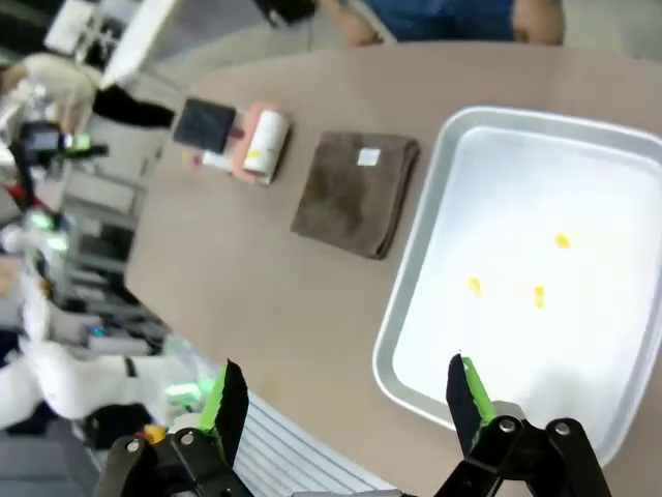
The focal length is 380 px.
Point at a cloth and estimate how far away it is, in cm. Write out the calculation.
Location: (355, 192)
Opposite edges: (337, 248), (374, 133)
Size in the image = √((374 - 337)² + (248 - 133)²) = 121 px
Physical size ≈ 16.7 cm
Depth = focal length · physical size / size in the image = 380 · 16.7 / 121 = 52.4 cm
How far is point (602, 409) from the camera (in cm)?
28.8
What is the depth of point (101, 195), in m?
2.728
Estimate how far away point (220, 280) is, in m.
0.653
